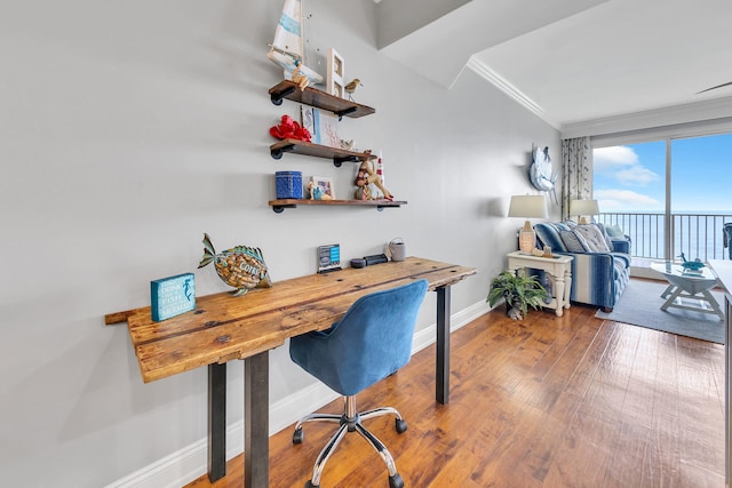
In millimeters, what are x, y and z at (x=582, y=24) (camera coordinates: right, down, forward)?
(1651, -1673, 2285)

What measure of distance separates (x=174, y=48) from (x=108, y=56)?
23 cm

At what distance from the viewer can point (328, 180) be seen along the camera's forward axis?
5.65 feet

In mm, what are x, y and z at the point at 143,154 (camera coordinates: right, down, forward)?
(-840, -337, 1133)

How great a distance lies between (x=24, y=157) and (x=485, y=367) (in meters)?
2.53

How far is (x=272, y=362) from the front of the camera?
154 centimetres

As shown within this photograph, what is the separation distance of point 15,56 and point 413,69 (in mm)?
2098

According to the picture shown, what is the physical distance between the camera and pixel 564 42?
2535mm

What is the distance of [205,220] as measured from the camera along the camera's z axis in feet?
4.24

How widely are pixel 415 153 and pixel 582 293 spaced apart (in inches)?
101

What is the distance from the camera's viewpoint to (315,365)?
3.95 ft

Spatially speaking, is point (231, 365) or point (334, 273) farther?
point (334, 273)

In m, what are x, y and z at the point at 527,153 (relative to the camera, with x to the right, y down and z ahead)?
(2.13, -1.19, 3.95)

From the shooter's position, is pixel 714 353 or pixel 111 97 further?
pixel 714 353

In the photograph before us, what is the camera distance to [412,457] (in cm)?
137

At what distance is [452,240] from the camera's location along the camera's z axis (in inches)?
106

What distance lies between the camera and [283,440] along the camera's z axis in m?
1.49

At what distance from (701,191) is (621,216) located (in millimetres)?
1095

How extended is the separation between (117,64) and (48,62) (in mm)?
181

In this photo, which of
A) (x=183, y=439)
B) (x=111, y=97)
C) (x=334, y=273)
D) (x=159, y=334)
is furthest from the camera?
(x=334, y=273)

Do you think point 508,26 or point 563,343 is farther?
point 563,343

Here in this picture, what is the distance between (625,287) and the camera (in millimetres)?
3941

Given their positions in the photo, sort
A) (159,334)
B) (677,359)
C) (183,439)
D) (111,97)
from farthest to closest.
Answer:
(677,359) → (183,439) → (111,97) → (159,334)
